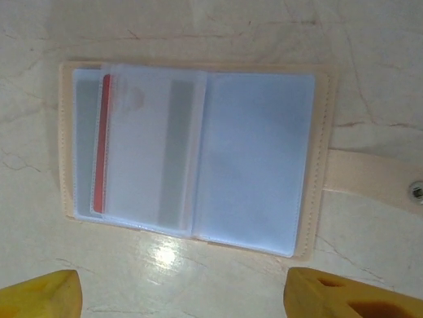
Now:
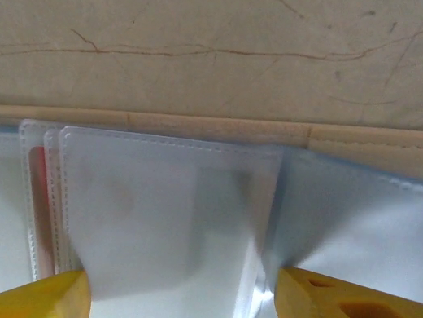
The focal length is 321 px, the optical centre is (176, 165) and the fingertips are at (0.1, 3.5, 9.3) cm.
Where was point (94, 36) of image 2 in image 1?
[136, 32]
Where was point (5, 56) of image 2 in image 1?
[99, 42]
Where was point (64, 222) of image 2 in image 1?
[114, 111]
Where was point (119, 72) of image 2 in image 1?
[144, 46]
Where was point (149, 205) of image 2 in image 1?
[151, 101]
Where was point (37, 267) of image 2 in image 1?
[97, 140]
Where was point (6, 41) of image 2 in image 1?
[101, 35]
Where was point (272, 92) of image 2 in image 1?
[206, 52]
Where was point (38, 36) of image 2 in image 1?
[114, 33]
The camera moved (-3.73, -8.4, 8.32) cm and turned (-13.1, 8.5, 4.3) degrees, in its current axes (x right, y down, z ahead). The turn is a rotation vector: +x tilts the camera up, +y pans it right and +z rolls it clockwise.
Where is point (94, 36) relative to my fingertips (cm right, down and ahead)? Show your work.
Match in image 1: (136, 32)
Lens distortion: small
With the camera's turn undone = (136, 32) rotated by (13.1, -8.5, -4.3) degrees = (62, -66)
Disparity in y = -66 - 36 = -102 px
Pixels from centre = -66 - 165 = -231 px
Depth = (focal length * move down - pixels from centre * move ahead) / disparity = (321 * (-8.4) - (-231) * 8.32) / (-102) = (-2696.4 - (-1921.92)) / (-102) = -774.48 / (-102) = 7.6 cm
Right of the camera = (x - centre x) * depth / focal length = (94 - 176) * 7.6 / 321 = -1.9 cm
Down from the camera = (y - centre y) * depth / focal length = (36 - 165) * 7.6 / 321 = -3.1 cm
From the fingertips = (right, down, depth) - fingertips = (-1.9, -3.1, 7.6) - (0.1, 3.5, 9.3) = (-2.0, -6.6, -1.7) cm
Is that point where the fingertips would close? no
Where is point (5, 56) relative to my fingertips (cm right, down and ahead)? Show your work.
Match in image 1: (99, 42)
Lens distortion: small
With the camera's turn undone = (99, 42) rotated by (13.1, -8.5, -4.3) degrees = (18, -53)
Disparity in y = -53 - 56 = -109 px
Pixels from centre = -53 - 165 = -218 px
Depth = (focal length * move down - pixels from centre * move ahead) / disparity = (321 * (-8.4) - (-218) * 8.32) / (-109) = (-2696.4 - (-1813.76)) / (-109) = -882.64 / (-109) = 8.1 cm
Right of the camera = (x - centre x) * depth / focal length = (5 - 176) * 8.1 / 321 = -4.3 cm
Down from the camera = (y - centre y) * depth / focal length = (56 - 165) * 8.1 / 321 = -2.8 cm
From the fingertips = (right, down, depth) - fingertips = (-4.3, -2.8, 8.1) - (0.1, 3.5, 9.3) = (-4.4, -6.3, -1.2) cm
Is that point where the fingertips would close? no
